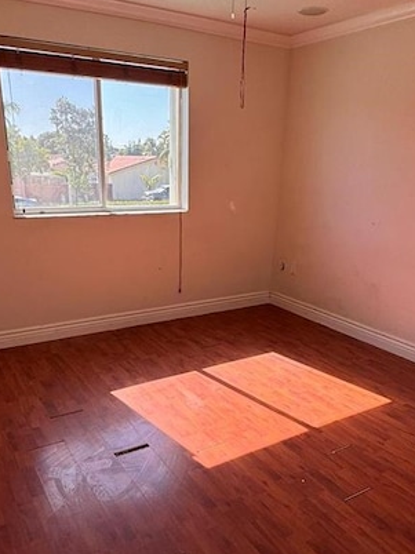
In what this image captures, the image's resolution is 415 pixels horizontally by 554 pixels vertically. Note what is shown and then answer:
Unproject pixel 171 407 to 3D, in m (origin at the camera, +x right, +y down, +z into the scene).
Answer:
(-0.22, 0.80, 2.71)

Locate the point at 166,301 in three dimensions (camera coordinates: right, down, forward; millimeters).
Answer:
(-376, 253, 4194)

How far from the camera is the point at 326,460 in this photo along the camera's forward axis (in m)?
2.23

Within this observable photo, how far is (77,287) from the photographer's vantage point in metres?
3.73

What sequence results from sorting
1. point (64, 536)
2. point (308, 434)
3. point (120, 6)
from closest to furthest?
point (64, 536) → point (308, 434) → point (120, 6)

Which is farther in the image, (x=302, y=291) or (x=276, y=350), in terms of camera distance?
(x=302, y=291)

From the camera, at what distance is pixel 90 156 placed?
3.67 meters

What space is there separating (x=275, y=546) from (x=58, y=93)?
3205 mm

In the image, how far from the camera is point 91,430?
2431 millimetres

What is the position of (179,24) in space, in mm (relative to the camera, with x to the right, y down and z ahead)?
(-211, -1836, 3796)

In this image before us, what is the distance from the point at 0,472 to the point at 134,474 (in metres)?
0.63

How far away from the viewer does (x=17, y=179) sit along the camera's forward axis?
3.42 metres

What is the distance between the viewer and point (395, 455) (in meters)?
2.29

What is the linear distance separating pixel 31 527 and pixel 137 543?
444mm

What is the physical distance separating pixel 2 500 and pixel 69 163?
2.48 m

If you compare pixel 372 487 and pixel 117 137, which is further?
pixel 117 137

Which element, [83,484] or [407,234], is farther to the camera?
[407,234]

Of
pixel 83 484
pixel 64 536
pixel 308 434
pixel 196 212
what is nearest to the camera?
pixel 64 536

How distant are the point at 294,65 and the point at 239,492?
375 cm

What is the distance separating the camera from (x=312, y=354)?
11.7 ft

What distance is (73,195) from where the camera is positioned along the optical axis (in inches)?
144

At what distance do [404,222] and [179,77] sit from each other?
6.74 ft

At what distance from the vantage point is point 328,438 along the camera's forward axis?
7.97 ft
